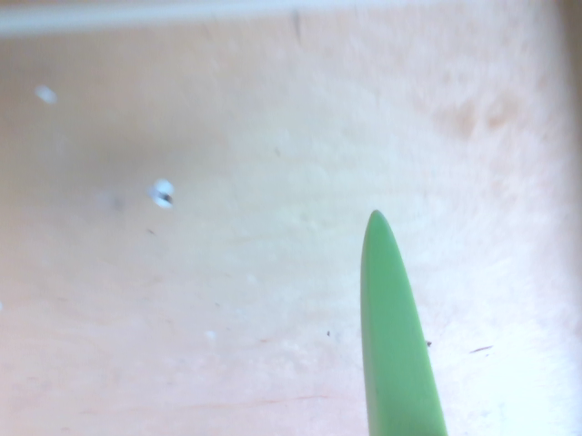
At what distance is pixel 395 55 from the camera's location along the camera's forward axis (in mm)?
349

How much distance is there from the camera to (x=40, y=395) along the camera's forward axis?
1.092 feet

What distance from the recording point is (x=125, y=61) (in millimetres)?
339

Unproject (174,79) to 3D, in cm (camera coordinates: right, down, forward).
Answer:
(-7.3, -8.3, 34.1)

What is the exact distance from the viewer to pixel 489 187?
353mm

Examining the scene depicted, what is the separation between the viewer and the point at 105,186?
337 mm

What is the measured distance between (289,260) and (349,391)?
0.09 metres

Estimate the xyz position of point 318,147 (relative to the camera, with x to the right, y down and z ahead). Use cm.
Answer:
(1.7, -4.1, 34.6)

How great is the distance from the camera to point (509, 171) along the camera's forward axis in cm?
35.4

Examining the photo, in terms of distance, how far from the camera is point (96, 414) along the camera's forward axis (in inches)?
13.23

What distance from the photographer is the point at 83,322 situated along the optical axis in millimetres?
334

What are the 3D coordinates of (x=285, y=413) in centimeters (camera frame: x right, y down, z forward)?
(-0.4, 12.5, 34.5)

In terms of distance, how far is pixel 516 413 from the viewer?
1.179 feet

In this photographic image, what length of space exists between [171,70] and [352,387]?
8.97 inches

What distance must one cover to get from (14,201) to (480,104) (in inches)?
11.52

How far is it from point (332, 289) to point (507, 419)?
0.14 meters

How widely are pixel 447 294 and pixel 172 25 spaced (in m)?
0.24

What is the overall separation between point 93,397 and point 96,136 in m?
0.16
